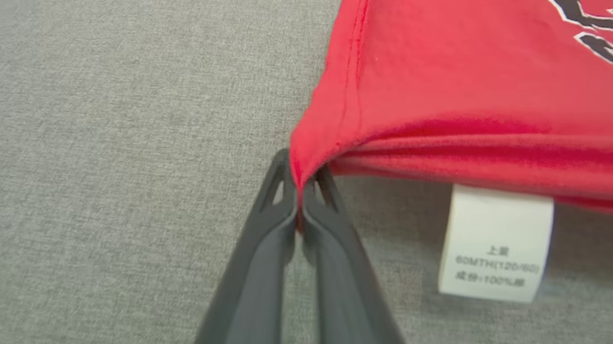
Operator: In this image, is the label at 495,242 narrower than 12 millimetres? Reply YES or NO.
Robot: NO
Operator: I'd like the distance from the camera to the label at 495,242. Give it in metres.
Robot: Estimated at 0.100 metres.
